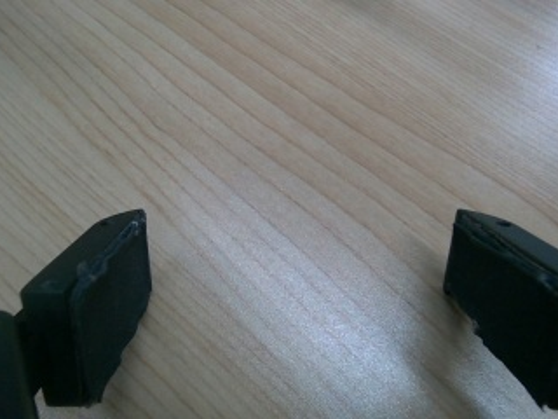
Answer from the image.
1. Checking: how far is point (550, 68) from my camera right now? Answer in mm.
about 146 mm
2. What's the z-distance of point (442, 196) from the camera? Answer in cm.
about 11.8 cm
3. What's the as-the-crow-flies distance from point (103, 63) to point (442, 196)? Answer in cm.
about 13.1 cm
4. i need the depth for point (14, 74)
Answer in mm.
about 139 mm
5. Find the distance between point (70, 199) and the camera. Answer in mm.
about 113 mm
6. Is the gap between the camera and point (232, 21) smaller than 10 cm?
no
